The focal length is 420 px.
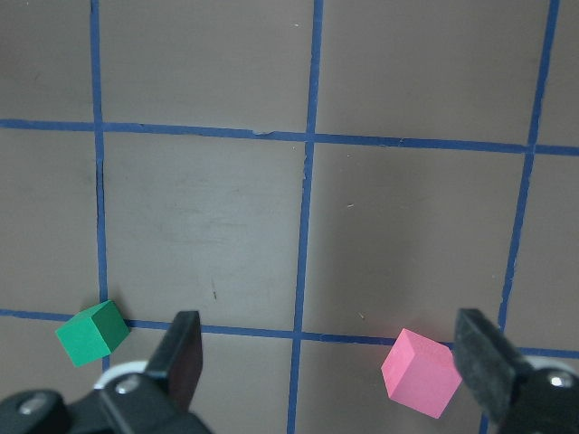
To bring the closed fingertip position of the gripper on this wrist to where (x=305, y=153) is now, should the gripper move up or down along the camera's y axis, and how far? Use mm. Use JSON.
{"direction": "up", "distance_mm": 108}

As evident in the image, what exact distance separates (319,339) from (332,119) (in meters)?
0.26

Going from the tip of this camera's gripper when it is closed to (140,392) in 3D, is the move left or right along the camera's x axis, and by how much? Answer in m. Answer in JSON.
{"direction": "left", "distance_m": 0.047}

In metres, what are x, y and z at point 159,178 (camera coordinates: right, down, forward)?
(-0.156, -0.042, 0.481)

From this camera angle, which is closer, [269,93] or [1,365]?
[269,93]

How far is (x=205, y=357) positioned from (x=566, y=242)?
17.46 inches

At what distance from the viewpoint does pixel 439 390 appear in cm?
44.8

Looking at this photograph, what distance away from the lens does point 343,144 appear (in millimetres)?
464

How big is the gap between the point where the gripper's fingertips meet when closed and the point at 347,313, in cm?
35.6

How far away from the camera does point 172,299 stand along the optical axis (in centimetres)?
51.1

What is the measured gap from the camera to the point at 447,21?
435 mm

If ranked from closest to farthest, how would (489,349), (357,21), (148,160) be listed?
(489,349)
(357,21)
(148,160)

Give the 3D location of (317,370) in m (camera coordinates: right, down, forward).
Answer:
(0.025, 0.190, 0.520)

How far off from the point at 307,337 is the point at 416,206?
7.98 inches

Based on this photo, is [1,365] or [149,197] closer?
[149,197]

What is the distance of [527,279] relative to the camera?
485mm

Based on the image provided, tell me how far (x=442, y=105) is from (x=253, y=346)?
354mm

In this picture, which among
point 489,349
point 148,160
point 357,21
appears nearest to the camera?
point 489,349

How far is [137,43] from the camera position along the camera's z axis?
0.45 meters

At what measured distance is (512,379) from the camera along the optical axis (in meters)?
0.11

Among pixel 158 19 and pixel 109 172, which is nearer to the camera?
pixel 158 19

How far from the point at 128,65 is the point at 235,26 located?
124 mm

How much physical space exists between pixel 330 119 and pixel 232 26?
0.14 meters

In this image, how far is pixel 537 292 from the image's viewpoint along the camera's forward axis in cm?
48.7

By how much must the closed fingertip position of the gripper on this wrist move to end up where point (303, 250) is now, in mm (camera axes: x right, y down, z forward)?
(-4, 1, 331)

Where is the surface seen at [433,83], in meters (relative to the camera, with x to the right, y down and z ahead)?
(0.145, -0.140, 0.447)

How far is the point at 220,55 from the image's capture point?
0.45m
